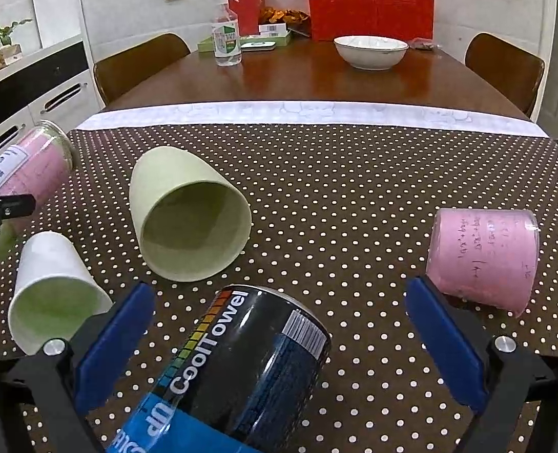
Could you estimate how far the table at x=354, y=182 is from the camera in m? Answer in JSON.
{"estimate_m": 0.298}
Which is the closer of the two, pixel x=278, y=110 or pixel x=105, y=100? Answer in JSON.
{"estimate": "pixel x=278, y=110"}
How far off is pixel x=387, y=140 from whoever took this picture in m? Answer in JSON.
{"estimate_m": 0.356}
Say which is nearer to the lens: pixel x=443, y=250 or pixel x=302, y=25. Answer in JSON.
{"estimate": "pixel x=443, y=250"}
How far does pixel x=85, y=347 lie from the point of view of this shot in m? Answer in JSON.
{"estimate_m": 0.072}
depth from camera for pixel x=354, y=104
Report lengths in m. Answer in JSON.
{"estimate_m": 0.439}
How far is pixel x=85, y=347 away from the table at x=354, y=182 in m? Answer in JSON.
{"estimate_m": 0.270}
